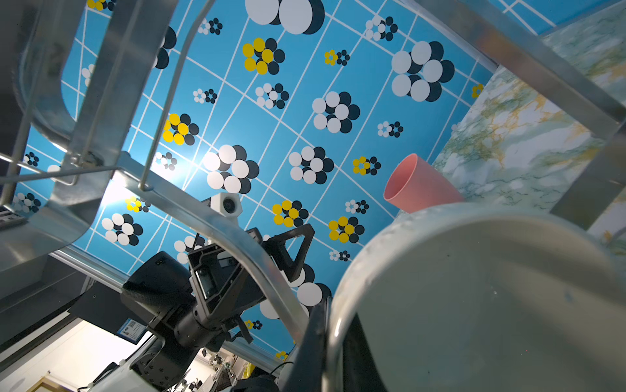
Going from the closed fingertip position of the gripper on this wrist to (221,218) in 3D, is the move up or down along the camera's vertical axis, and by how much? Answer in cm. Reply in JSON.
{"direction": "up", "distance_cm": 3.2}

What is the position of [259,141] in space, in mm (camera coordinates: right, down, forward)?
(-175, -126, 586)

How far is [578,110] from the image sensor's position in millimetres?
143

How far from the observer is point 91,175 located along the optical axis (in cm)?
13.9

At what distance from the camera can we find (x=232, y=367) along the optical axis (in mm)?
731

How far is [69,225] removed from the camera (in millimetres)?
142

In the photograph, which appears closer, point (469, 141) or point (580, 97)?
point (580, 97)

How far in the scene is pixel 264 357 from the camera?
73.5cm

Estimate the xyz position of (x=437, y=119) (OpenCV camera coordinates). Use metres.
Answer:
(0.282, -0.169, 0.548)

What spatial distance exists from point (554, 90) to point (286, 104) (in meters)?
0.509

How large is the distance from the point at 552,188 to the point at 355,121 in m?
0.405

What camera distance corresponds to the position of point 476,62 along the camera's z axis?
0.515 meters

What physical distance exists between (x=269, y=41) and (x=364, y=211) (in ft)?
1.535

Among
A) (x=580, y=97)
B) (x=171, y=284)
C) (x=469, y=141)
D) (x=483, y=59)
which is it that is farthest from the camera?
(x=483, y=59)

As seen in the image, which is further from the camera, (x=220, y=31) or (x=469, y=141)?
(x=220, y=31)

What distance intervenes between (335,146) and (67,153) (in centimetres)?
49.2

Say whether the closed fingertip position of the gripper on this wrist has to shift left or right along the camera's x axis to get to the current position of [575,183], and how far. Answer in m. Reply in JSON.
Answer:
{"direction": "right", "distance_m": 0.236}

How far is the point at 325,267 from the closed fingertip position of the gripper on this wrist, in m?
0.588

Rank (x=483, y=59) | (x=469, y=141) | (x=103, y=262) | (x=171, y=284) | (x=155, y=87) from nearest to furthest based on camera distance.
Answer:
(x=171, y=284), (x=469, y=141), (x=483, y=59), (x=155, y=87), (x=103, y=262)

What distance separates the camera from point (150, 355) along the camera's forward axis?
0.285 metres

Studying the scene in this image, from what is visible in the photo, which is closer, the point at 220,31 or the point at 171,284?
the point at 171,284

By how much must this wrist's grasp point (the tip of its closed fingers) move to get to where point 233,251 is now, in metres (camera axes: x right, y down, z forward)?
(-0.066, -0.011, 0.062)

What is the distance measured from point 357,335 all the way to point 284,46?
0.602m

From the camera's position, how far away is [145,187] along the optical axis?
14.6 centimetres

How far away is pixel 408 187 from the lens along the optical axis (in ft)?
1.001

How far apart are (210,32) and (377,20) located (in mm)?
400

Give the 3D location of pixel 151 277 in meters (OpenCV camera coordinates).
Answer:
(-0.218, 0.100, 0.274)
